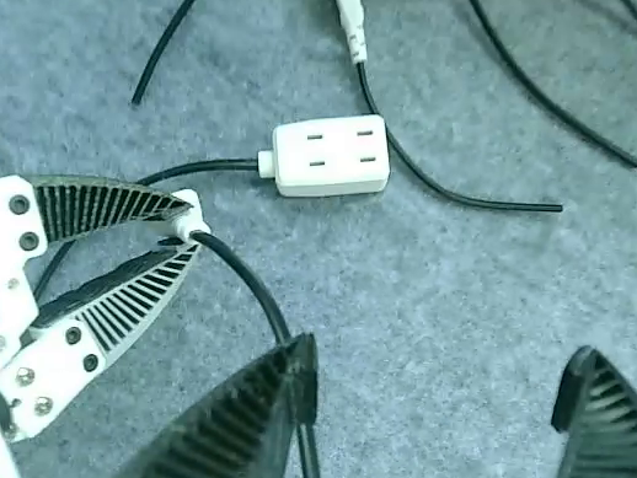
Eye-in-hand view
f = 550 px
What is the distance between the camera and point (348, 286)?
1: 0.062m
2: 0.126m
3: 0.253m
3
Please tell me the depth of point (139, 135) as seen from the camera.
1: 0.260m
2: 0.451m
1
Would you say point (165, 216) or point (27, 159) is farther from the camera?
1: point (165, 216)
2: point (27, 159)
2
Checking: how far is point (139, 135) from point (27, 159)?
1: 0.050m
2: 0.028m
1
